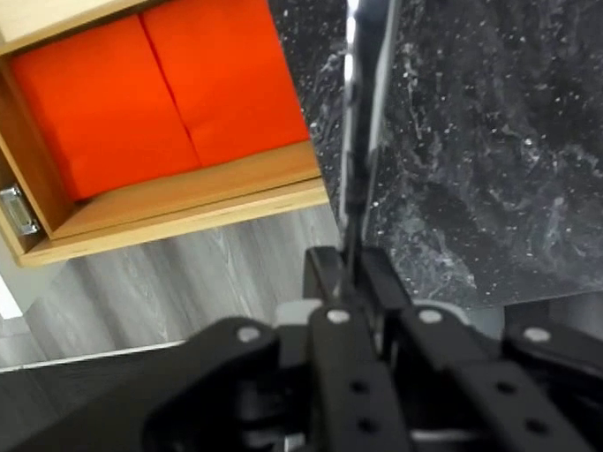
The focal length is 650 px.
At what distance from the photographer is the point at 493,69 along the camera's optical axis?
322 mm

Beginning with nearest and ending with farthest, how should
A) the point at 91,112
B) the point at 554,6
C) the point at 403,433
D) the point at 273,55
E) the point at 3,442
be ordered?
1. the point at 403,433
2. the point at 554,6
3. the point at 273,55
4. the point at 91,112
5. the point at 3,442

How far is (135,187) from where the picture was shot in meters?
0.535

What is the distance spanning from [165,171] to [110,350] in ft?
4.233

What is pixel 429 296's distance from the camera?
386mm

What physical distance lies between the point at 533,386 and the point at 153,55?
43.1cm

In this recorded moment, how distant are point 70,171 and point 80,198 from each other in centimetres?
2.5

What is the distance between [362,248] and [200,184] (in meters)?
0.357

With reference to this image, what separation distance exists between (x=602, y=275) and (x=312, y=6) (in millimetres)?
211

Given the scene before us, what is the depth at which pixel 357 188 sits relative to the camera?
14.7cm

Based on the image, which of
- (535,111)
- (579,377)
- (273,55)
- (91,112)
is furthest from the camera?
(91,112)

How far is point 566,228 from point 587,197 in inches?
0.77

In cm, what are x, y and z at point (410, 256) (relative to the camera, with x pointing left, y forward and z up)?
(-6.1, 37.6, -1.7)

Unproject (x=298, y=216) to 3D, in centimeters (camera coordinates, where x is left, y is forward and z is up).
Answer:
(0.8, 140.5, 2.0)

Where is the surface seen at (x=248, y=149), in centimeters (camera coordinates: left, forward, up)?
(4.2, 51.0, 6.0)

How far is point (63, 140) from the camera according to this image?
52.4 cm

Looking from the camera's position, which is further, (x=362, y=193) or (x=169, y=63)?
(x=169, y=63)

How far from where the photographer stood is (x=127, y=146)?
0.519 metres

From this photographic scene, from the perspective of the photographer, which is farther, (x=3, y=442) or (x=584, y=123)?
(x=3, y=442)

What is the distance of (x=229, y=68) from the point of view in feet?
1.573

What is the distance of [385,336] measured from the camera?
0.142m

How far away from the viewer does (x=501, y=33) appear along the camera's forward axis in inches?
12.33

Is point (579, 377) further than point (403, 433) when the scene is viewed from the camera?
Yes
